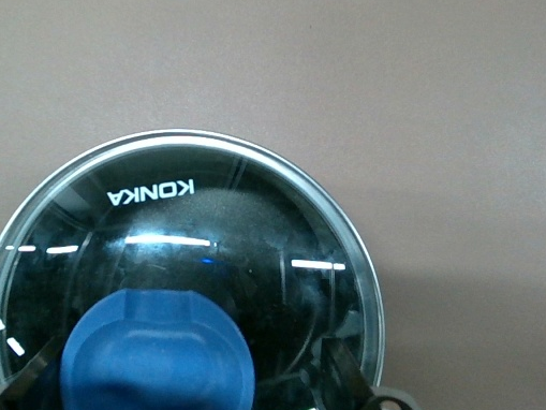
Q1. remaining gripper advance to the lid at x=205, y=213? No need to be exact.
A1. 3 centimeters

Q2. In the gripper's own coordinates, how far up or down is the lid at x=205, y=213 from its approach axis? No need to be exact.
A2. up 5 centimeters

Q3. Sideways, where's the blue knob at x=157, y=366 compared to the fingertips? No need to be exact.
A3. left 1 centimeter

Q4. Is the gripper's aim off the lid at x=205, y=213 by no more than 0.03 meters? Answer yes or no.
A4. no

